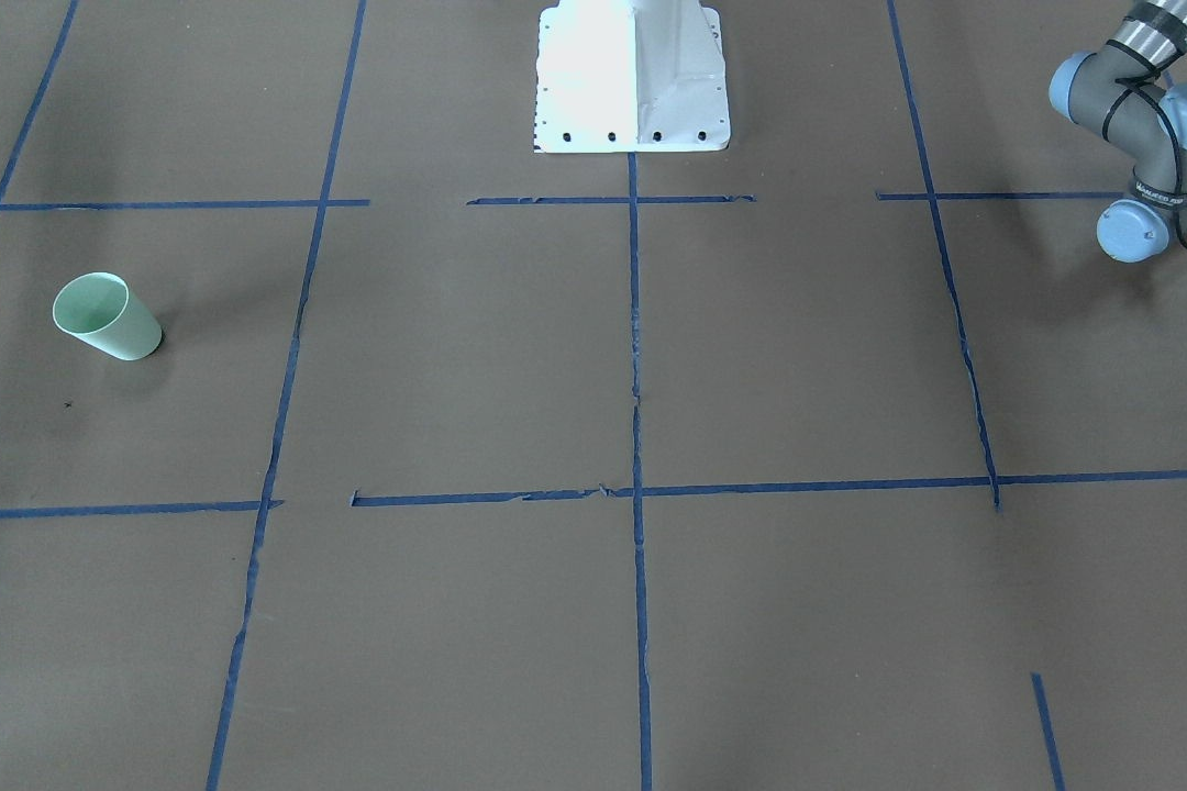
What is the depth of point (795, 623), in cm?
78.3
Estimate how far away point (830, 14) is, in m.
1.153
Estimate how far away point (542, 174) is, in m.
1.011
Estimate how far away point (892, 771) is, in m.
0.730
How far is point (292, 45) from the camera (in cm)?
107.9
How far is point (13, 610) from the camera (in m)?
0.756
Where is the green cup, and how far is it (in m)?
(100, 309), 0.852 m
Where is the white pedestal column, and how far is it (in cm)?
(616, 77), 100.1 cm
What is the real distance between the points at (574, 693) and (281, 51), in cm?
96.7
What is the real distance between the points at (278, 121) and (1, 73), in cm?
38.9
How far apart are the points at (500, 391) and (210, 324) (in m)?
0.355
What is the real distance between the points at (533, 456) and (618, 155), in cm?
43.9
